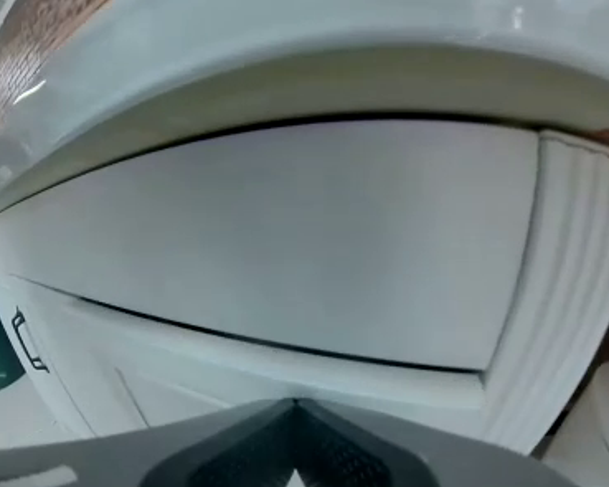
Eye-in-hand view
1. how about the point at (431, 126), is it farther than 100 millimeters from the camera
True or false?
False
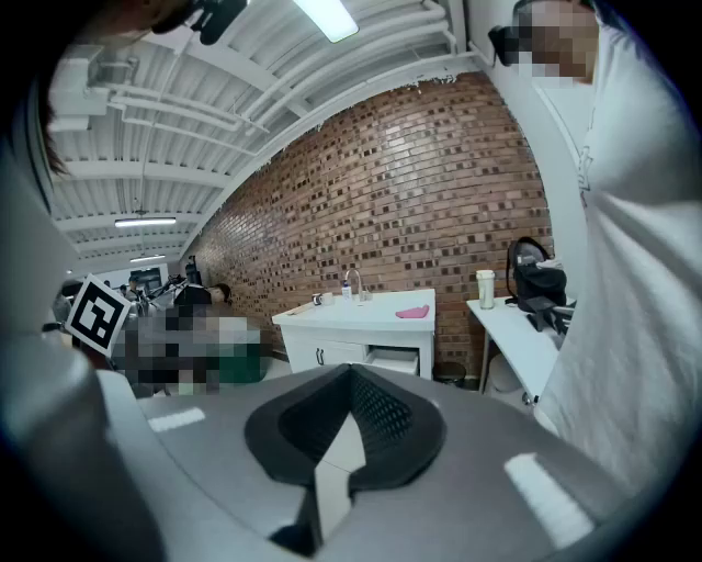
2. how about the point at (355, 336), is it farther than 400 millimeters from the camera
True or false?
True
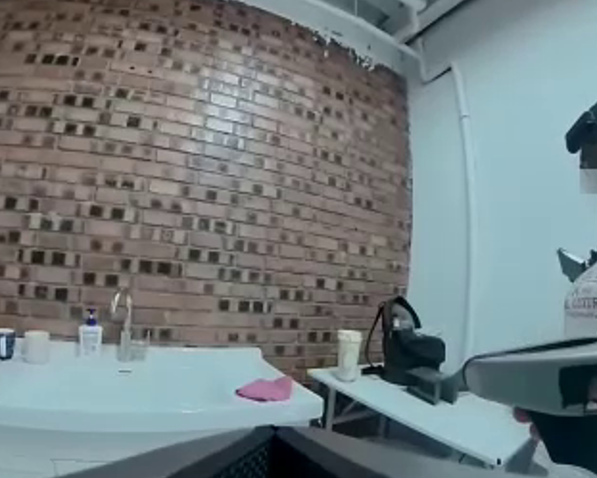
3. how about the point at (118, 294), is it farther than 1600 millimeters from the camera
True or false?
False
